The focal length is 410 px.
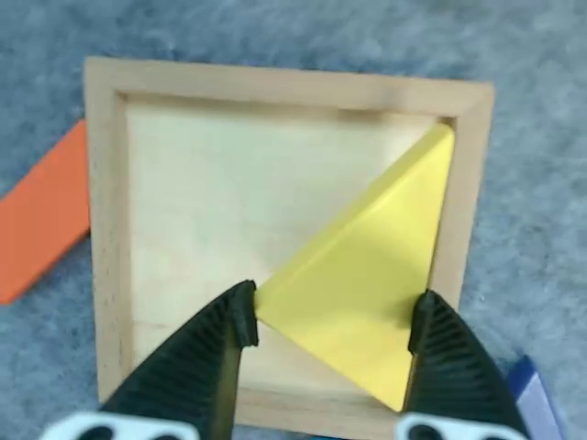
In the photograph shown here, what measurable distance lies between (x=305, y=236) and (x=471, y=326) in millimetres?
66

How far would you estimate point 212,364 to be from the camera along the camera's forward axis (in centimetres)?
9.1

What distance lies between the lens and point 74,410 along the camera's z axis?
164mm

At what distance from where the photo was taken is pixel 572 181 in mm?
131

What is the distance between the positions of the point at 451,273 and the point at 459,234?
0.013 m

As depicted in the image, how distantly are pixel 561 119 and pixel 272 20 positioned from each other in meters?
0.093

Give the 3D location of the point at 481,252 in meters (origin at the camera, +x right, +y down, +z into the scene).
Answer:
(0.058, 0.011, 0.138)

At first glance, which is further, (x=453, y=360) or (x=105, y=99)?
(x=105, y=99)

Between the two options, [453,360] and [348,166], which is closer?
[453,360]

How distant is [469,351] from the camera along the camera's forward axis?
0.311 ft

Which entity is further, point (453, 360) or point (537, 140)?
point (537, 140)

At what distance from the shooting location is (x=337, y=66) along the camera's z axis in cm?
12.8

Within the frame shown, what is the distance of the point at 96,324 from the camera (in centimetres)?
14.7

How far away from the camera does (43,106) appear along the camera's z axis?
0.138 metres

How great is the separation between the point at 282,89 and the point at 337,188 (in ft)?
0.115

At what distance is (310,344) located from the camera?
11.7 cm

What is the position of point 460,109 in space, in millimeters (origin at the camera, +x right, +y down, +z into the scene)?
(46, -33, 122)
